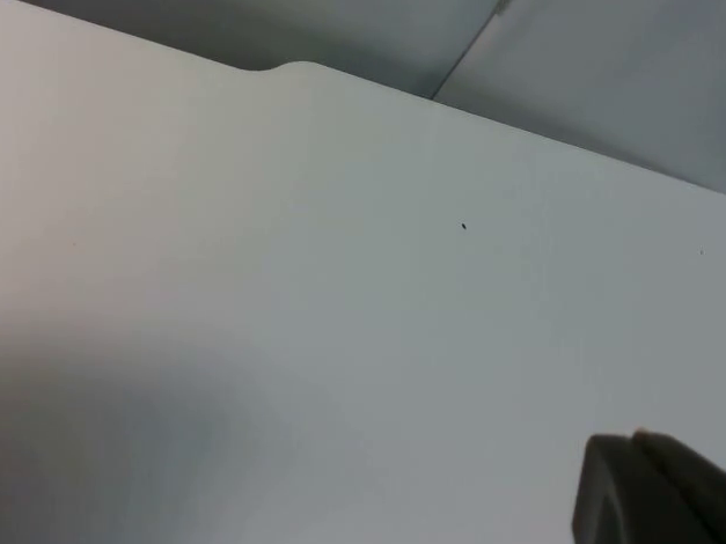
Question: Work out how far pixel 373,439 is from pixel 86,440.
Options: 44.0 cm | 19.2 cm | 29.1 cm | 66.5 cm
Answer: 19.2 cm

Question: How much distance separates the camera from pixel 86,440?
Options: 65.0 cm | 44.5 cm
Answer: 44.5 cm

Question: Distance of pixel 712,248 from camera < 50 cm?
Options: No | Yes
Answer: No

